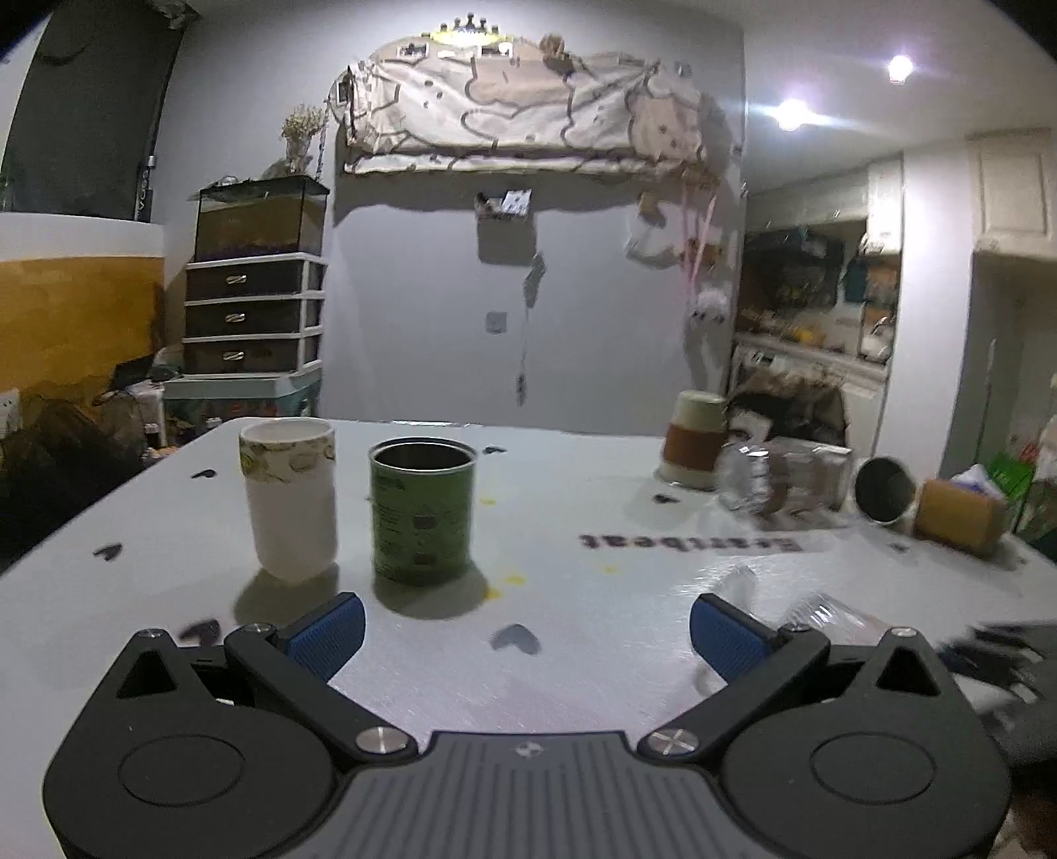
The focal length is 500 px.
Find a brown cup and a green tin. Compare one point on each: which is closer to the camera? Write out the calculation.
Brown cup: pixel (695, 437), depth: about 53.4 cm
Green tin: pixel (420, 478), depth: about 30.0 cm
Compare the depths: 30.0 < 53.4
Closer: green tin
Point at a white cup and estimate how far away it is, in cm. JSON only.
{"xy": [284, 454], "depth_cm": 26.5}
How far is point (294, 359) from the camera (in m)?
1.02
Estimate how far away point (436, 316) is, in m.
1.22
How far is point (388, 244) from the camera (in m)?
1.14
